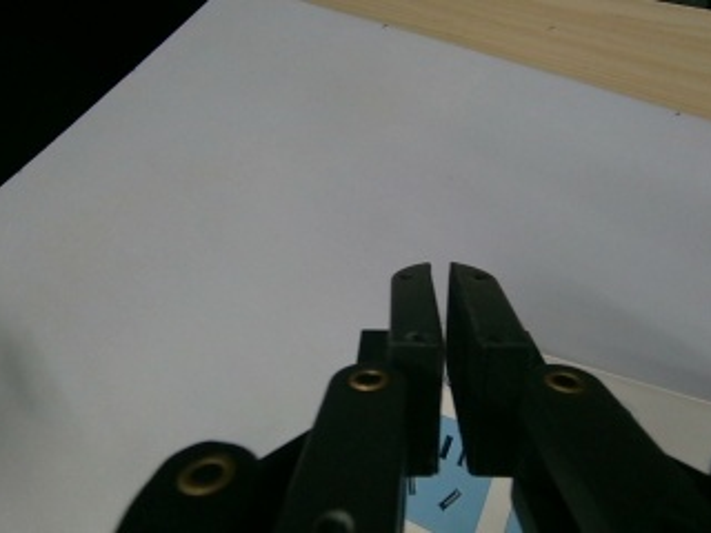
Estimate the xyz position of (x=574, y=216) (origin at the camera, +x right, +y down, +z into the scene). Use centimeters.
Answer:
(9.7, -2.2, 20.8)

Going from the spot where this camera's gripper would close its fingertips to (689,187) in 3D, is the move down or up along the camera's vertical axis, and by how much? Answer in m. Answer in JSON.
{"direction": "up", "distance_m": 0.040}

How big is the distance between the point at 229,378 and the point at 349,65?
21.3 centimetres

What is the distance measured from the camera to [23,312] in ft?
1.07

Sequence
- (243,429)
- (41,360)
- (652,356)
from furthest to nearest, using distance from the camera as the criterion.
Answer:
(41,360) > (243,429) > (652,356)

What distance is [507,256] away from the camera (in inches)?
8.31

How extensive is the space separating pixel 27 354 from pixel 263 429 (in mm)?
181

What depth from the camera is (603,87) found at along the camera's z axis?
0.23m

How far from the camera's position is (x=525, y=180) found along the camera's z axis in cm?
22.6

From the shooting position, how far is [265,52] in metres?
0.37

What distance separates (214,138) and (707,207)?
292 millimetres

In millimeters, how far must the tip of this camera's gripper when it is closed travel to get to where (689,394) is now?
117

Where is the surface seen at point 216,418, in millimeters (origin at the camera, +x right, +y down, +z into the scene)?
(-64, 71, 231)

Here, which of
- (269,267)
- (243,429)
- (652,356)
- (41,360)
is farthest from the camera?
(41,360)

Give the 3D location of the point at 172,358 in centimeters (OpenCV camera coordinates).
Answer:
(-9.5, 4.8, 25.9)

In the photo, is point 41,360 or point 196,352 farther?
point 41,360

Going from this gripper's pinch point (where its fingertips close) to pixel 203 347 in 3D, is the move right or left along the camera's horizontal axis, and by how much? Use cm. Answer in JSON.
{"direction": "left", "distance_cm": 9.5}

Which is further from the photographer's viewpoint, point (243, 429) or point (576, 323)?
point (243, 429)

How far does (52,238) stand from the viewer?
1.170 ft

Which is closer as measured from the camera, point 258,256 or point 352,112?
point 258,256

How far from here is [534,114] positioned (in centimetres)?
24.3

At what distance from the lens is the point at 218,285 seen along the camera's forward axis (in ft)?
0.89

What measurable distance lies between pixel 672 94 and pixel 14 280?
41.8cm

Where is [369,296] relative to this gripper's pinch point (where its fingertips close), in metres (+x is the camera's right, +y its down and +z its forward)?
(-0.010, 0.008, 0.119)

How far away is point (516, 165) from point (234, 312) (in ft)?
0.53

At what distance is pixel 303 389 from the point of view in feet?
0.72

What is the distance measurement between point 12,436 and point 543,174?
313 millimetres
